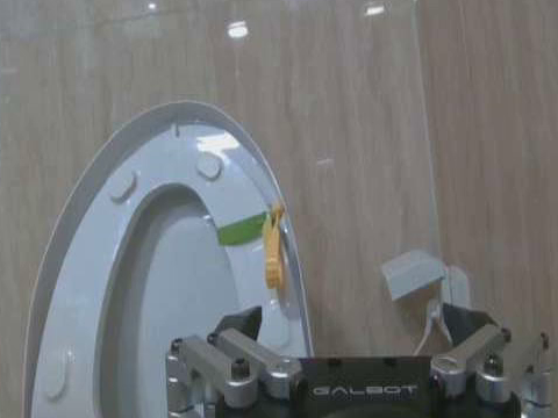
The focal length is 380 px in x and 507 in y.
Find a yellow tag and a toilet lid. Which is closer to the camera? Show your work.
Yellow tag: at (272, 231), depth ≈ 50.2 cm
Toilet lid: at (141, 272), depth ≈ 55.9 cm
Comparison: 50.2 < 55.9
Answer: yellow tag
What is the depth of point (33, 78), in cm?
82.9
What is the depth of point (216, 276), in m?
0.578
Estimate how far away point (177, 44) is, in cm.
84.9
